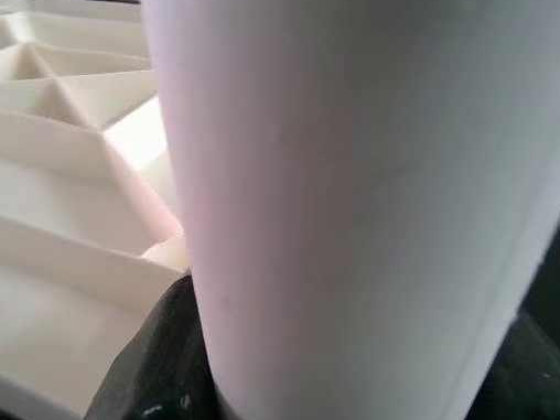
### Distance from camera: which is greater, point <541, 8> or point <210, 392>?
Point <210, 392> is deeper.

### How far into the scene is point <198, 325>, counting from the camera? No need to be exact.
Roughly 6 cm.

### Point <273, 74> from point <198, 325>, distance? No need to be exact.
Estimated: 4 cm.

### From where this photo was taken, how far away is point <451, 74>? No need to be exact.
4 cm or so.

